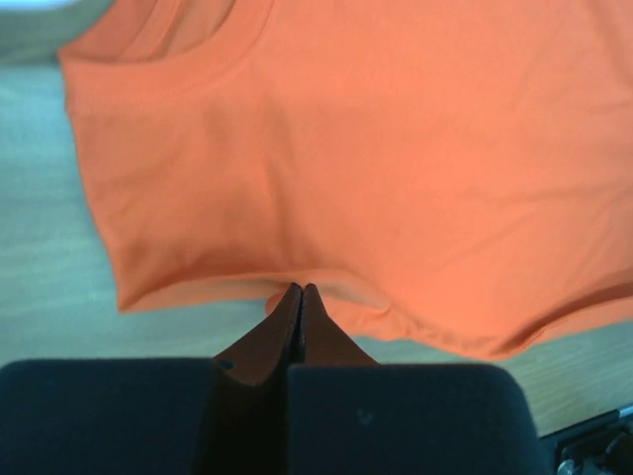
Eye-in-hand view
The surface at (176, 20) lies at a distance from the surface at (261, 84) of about 5.8 centimetres.
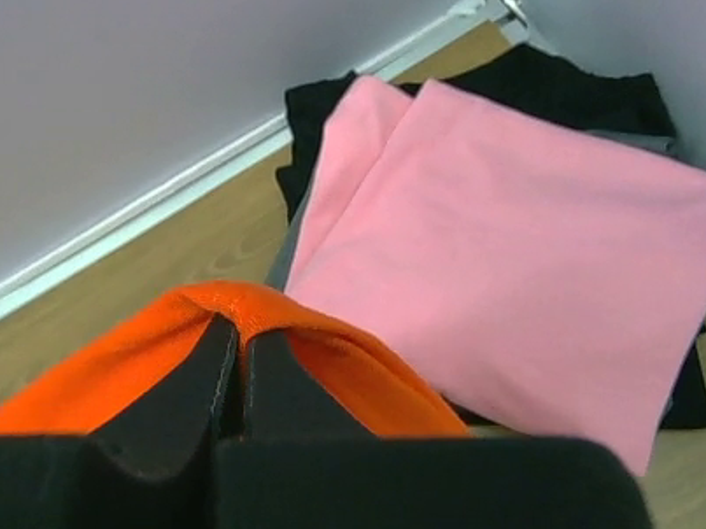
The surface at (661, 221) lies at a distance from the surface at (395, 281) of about 15.0 centimetres.
